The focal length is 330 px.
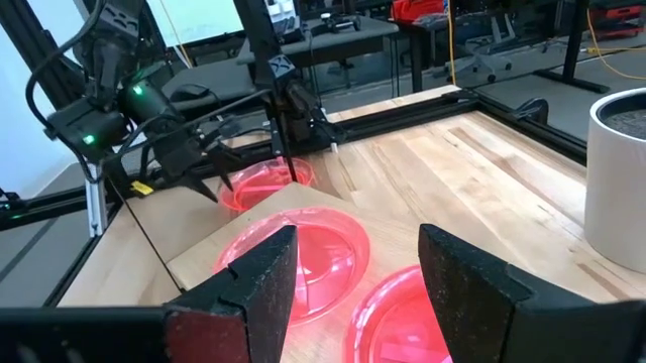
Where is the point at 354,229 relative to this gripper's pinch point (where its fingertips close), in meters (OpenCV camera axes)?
(0.016, 0.030, 0.232)

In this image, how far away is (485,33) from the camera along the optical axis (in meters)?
3.215

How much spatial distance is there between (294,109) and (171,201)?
275mm

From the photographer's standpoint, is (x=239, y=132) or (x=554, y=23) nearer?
(x=239, y=132)

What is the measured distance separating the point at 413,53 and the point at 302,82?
240.7cm

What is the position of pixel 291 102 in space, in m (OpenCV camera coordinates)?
(-0.066, -0.141, 0.575)

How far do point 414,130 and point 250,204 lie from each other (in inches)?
13.54

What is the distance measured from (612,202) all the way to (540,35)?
4.071 m

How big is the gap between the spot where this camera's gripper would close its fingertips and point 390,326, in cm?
18.3

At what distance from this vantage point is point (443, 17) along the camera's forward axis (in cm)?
216.1

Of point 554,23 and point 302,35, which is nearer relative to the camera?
point 302,35

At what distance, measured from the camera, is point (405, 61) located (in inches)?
129.67

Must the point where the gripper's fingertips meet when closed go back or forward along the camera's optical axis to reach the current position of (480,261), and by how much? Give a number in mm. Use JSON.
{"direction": "back", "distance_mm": 32}

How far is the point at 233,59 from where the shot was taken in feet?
4.360

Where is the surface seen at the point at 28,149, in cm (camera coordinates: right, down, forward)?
(-240.8, -26.4, 260.5)

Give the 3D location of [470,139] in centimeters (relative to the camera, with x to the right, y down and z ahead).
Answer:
(24.8, -7.5, 57.4)

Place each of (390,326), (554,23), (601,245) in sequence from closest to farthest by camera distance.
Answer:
(390,326) → (601,245) → (554,23)

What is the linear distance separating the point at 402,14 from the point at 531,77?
1.686 meters

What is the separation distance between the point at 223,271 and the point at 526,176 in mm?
487

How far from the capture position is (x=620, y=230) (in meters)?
0.294

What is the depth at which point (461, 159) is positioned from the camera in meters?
0.525

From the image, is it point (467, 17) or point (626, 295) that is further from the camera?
point (467, 17)

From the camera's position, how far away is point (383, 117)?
2.270 feet

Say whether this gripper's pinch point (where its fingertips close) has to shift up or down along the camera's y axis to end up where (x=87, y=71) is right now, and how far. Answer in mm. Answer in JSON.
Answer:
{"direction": "up", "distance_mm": 158}

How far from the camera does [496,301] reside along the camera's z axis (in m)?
0.065

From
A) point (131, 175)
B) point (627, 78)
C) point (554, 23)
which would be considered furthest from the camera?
point (554, 23)

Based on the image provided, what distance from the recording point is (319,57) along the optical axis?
0.924 meters
